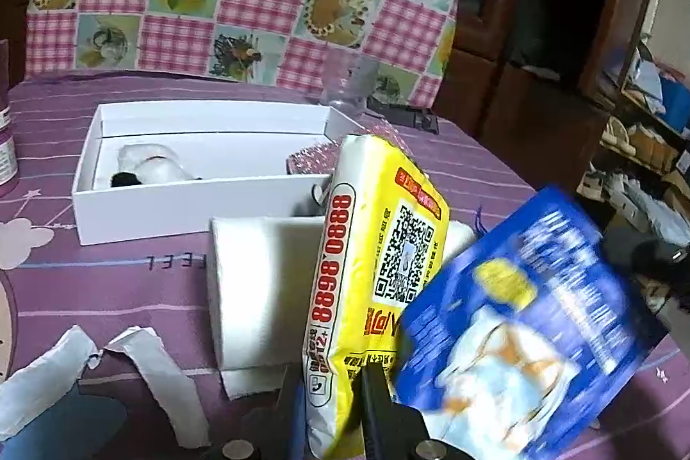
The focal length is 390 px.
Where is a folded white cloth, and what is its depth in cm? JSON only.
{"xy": [258, 291], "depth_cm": 14.5}
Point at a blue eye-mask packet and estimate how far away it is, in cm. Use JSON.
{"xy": [529, 341], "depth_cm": 14.0}
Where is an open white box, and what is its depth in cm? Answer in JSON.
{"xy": [208, 163], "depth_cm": 33.9}
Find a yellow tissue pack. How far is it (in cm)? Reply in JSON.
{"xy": [373, 266], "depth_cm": 11.5}
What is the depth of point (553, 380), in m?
0.14
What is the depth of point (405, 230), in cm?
12.8
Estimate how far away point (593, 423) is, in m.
0.19
